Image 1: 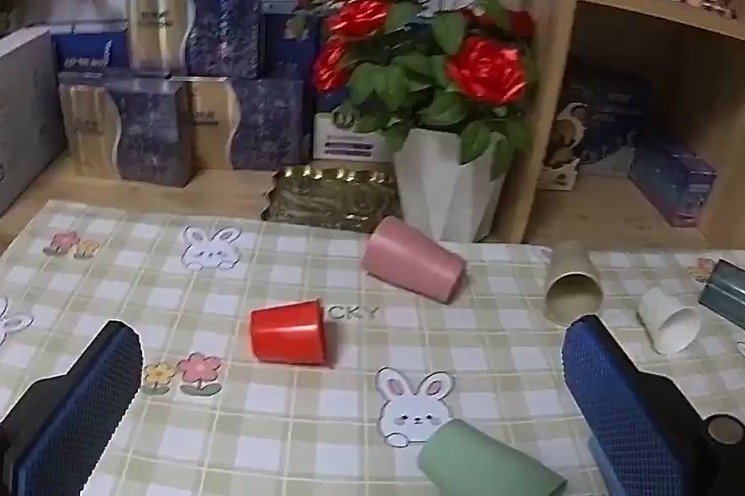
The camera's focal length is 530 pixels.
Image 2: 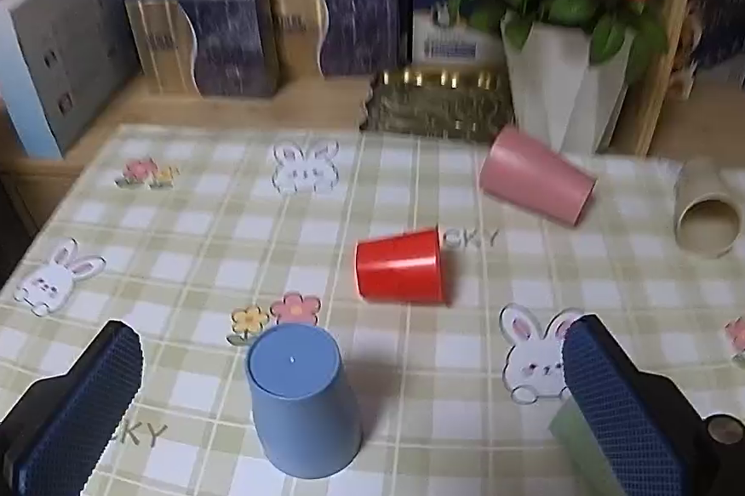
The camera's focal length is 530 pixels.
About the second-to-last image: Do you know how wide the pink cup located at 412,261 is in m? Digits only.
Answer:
0.066
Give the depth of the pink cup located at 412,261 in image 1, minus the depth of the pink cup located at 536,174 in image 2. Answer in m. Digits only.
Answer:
0.091
